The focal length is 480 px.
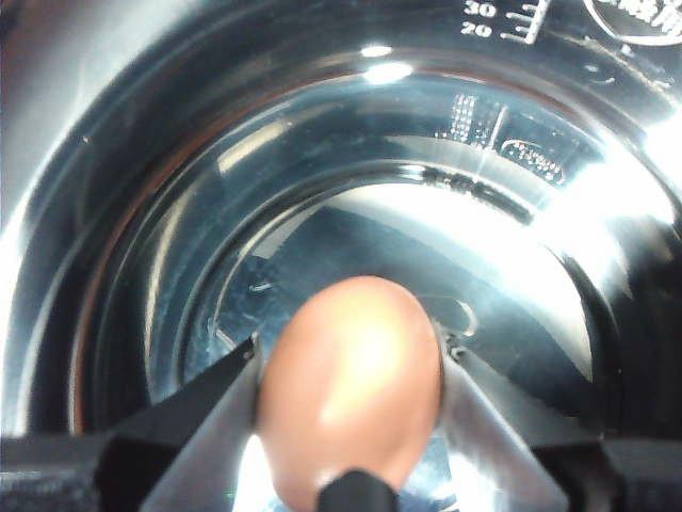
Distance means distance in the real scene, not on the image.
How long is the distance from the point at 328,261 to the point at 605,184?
0.095 meters

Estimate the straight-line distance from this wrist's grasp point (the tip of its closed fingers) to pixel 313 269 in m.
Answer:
0.054

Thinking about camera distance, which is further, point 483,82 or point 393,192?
point 393,192

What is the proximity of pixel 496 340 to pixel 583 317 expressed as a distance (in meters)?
0.030

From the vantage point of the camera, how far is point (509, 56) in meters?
0.126

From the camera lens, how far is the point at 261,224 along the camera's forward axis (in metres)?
0.178

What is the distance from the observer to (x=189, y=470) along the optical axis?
87mm

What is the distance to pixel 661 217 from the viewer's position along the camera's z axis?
130mm

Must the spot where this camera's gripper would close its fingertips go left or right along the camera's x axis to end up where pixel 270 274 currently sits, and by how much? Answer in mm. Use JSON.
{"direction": "left", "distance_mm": 30}

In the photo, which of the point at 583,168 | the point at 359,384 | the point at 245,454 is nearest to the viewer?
the point at 359,384

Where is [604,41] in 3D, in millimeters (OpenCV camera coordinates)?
(57, -47, 107)

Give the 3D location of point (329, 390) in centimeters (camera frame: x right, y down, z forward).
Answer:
(-0.4, 2.9, 10.1)

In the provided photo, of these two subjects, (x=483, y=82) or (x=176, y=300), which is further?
(x=176, y=300)

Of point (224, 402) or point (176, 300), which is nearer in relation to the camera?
point (224, 402)

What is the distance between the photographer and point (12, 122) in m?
0.106

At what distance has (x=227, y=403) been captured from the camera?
0.104m

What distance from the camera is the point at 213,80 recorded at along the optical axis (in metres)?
0.133

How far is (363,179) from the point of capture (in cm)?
18.1

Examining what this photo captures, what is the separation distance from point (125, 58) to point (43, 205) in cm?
4.1

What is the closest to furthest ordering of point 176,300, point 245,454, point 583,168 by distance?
point 245,454, point 583,168, point 176,300

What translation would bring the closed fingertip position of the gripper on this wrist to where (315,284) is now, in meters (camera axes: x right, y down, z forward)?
(-0.013, -0.015, 0.047)

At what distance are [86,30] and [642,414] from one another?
0.575 feet

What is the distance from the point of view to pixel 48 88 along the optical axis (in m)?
0.109

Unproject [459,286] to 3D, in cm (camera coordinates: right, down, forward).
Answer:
(4.0, 1.2, 17.3)

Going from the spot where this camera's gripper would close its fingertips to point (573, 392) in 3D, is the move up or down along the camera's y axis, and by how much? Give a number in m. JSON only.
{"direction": "down", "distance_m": 0.020}

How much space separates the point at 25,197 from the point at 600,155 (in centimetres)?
15.0
